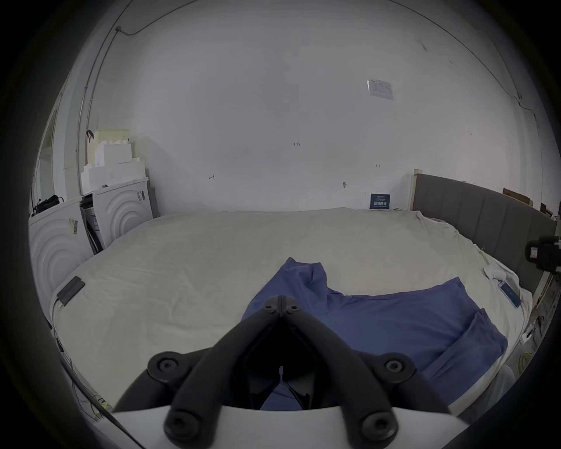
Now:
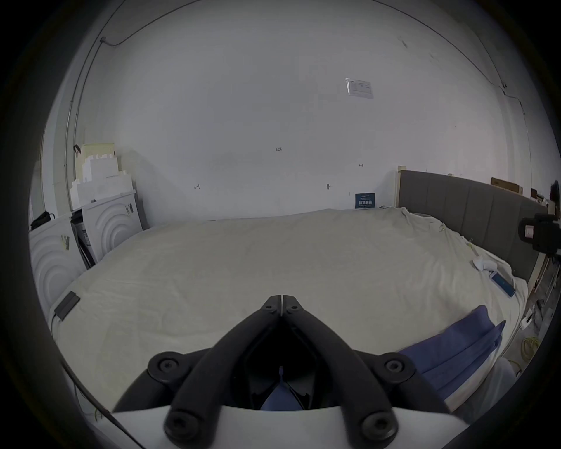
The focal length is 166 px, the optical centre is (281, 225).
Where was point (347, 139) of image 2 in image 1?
[365, 139]
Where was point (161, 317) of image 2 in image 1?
[171, 307]
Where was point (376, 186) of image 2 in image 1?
[392, 188]
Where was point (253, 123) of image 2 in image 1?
[272, 116]
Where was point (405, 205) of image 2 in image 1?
[419, 209]
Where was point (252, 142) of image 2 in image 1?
[269, 136]
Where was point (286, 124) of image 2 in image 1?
[305, 120]
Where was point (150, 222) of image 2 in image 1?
[161, 210]
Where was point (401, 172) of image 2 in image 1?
[416, 175]
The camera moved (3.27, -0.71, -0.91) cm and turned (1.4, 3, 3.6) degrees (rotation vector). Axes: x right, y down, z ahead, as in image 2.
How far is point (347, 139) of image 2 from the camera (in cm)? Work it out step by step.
Match in image 1: (365, 139)
Lens distortion: too large to triangulate
Depth by eye ~ 104.1 cm
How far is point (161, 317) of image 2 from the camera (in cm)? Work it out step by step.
Match in image 1: (171, 307)
Lens distortion: too large to triangulate
Depth by eye ~ 31.4 cm
